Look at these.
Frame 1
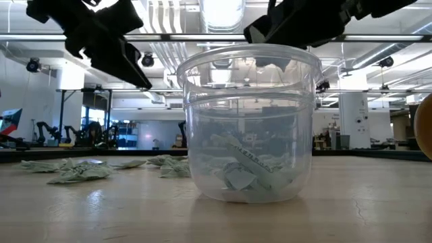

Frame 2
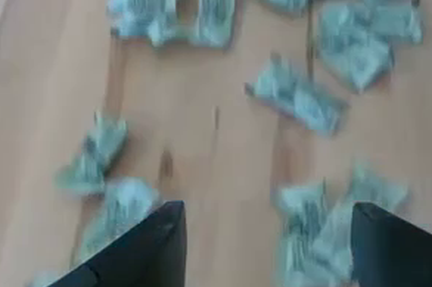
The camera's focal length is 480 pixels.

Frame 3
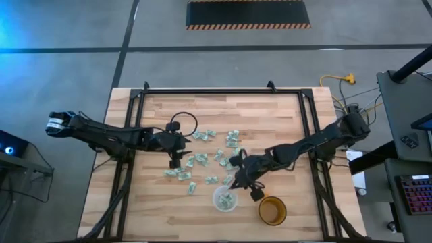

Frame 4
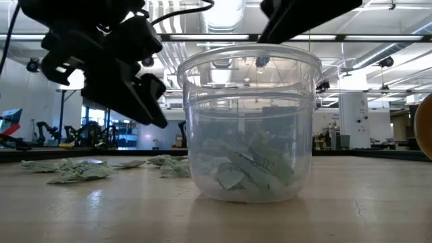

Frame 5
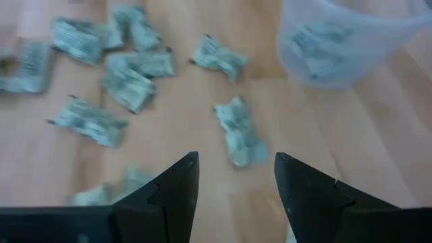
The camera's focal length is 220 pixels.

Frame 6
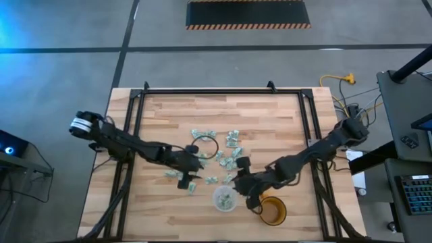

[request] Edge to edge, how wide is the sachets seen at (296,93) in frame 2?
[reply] 1.0 in
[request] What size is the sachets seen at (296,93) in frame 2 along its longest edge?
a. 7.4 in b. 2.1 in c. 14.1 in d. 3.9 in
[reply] b
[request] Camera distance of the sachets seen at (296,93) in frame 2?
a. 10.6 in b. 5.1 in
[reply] a
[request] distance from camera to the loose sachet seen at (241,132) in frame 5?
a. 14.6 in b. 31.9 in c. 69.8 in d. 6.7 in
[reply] d
